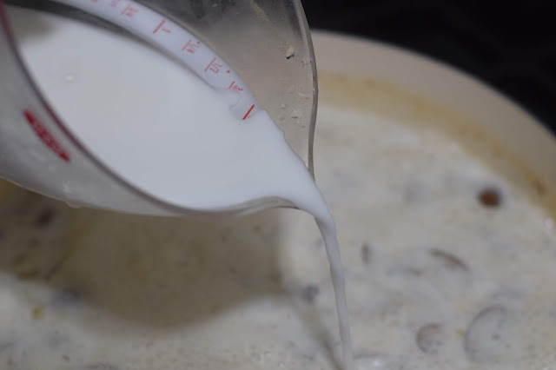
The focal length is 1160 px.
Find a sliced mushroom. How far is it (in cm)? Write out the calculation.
Location: (486, 335)
Edge pixels: (477, 361), (497, 306)
Apparent size = √((497 − 477)² + (361 − 306)²) = 59 px
Actual size ≈ 2.7 cm
Depth = focal length × actual size / apparent size = 1160 × 2.7 / 59 = 53.1 cm
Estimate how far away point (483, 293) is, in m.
0.552
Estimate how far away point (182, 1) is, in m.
0.493
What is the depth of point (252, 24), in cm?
49.1
